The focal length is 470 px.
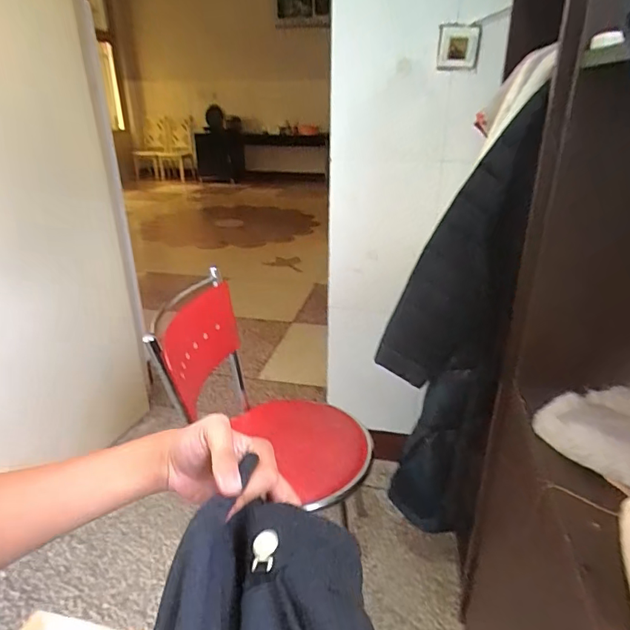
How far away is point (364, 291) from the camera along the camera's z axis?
1355 mm

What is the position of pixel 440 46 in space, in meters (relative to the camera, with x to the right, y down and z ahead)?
(0.271, -0.579, 1.007)

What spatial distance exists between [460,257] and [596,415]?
0.345 metres

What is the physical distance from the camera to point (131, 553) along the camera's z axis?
1.265 m

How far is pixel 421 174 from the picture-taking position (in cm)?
115.4

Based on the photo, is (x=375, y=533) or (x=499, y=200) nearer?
(x=499, y=200)

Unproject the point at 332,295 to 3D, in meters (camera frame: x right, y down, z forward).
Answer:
(0.050, -0.058, 1.366)

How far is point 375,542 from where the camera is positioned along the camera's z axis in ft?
4.221

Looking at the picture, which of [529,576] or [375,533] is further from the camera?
[375,533]

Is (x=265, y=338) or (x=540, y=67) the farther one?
(x=265, y=338)

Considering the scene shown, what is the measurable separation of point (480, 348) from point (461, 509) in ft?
1.252

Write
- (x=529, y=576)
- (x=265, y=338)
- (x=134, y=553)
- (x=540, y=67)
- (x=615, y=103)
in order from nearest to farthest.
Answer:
(x=615, y=103) < (x=540, y=67) < (x=529, y=576) < (x=134, y=553) < (x=265, y=338)

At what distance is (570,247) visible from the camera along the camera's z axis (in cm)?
71.7

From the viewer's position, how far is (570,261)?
2.380 feet

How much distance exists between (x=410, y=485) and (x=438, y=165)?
2.531 ft

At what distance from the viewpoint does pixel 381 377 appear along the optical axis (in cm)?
143.1

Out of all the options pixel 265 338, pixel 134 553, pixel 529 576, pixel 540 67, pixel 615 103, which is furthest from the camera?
pixel 265 338

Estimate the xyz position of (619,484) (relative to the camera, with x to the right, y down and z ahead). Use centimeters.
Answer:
(36.2, 20.2, 55.6)

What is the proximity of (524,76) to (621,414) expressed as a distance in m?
0.575

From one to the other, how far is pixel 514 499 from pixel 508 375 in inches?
9.65

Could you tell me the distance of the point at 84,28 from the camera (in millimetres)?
1245

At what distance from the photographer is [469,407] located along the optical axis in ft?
3.164

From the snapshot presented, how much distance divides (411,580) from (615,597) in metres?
0.856
